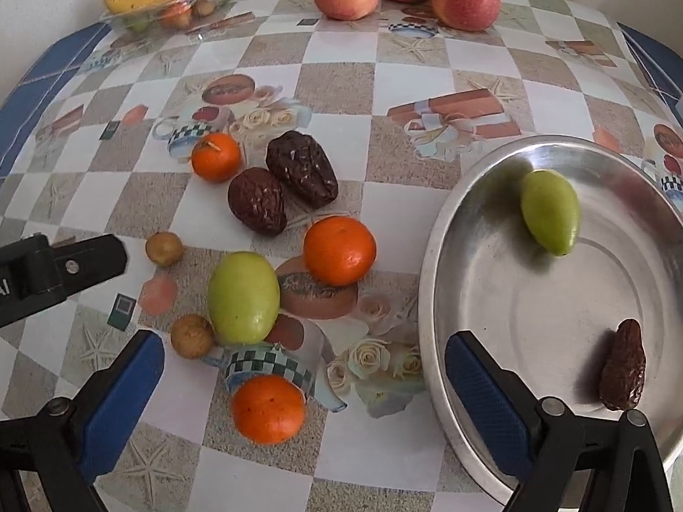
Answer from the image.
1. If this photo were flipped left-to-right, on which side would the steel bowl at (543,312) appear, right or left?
left
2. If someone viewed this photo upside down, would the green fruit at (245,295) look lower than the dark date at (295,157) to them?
no
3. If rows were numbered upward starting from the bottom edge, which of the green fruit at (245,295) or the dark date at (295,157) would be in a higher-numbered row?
the dark date
